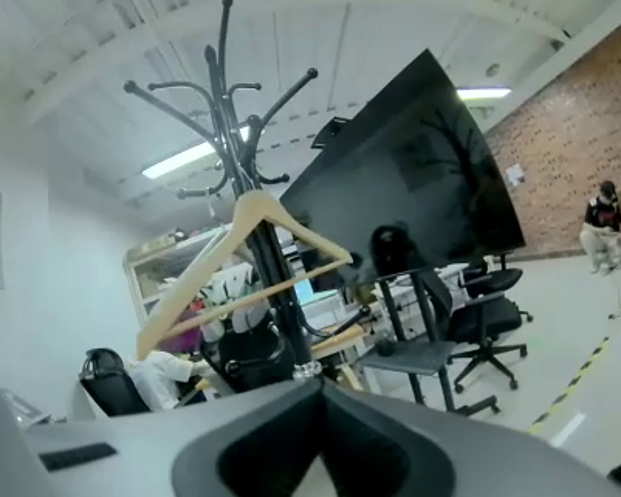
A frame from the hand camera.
Q: What distance is the point at (355,242) from the camera at (metres)?
A: 1.1 m.
Q: Figure out whether the point at (209,346) or the point at (295,54) is nearer the camera.
A: The point at (209,346).
Q: closer to camera: the point at (112,344) or the point at (203,276)?
A: The point at (203,276).
Q: How far does the point at (203,276) sit from the point at (209,346) (metres)?
A: 0.9 m.
Q: I want to know how far the point at (127,133) is from the point at (112,344). (Unit: metres)
A: 1.9 m.
